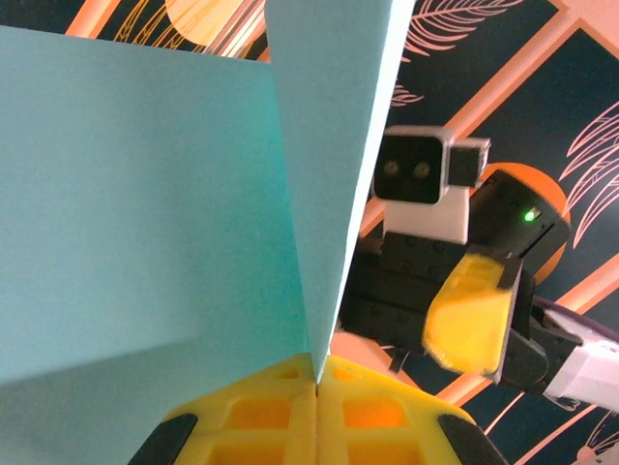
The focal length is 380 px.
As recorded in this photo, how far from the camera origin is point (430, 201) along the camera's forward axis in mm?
218

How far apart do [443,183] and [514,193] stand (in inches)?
3.60

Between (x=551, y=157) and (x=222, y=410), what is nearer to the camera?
(x=222, y=410)

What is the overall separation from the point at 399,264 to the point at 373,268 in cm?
1.6

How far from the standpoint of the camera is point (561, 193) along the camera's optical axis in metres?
0.63

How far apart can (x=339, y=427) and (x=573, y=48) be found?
2.500 ft

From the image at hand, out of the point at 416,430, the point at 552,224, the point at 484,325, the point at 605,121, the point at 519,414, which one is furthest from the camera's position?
the point at 519,414

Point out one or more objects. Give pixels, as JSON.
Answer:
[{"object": "paper", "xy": [145, 194]}]

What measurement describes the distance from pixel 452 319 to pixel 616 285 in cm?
66.3

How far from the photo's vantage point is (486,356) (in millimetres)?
146

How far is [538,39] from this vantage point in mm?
615

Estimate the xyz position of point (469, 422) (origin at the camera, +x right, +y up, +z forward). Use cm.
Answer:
(2.7, -3.1, 6.3)

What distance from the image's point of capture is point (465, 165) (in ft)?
0.69

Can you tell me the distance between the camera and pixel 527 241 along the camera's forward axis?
272 millimetres

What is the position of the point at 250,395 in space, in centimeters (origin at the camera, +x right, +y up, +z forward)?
(-1.1, -3.0, 7.2)

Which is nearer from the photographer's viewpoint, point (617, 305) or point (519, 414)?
point (617, 305)

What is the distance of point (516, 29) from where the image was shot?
0.62 meters

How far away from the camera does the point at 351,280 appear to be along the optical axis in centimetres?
23.9
